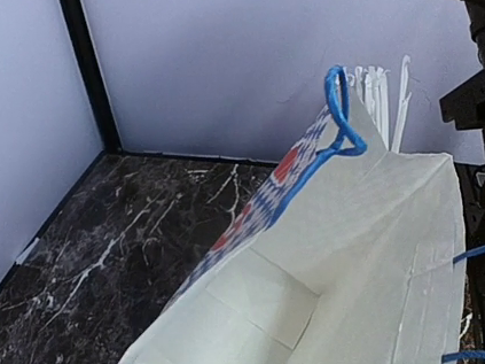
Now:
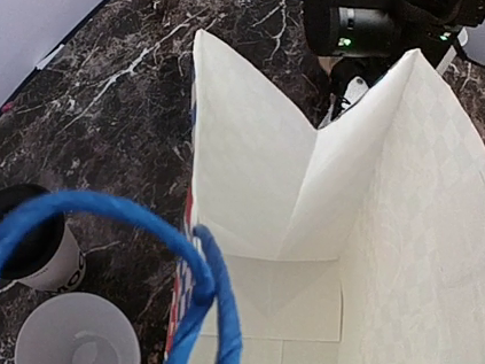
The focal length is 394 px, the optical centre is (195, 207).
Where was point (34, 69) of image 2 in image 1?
[14, 264]
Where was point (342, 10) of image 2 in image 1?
moved
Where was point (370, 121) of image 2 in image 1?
moved
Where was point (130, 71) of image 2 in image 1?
[100, 265]
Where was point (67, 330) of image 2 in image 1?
out of view
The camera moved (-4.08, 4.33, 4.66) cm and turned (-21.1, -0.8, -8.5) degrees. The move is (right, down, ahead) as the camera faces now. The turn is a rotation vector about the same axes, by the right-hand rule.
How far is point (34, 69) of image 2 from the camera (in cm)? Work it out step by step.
Match in image 1: (14, 264)
Lens distortion: too large to triangulate
Depth: about 58.1 cm
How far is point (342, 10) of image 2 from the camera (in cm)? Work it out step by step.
Match in image 1: it moved, so can't triangulate
Depth: about 23.5 cm
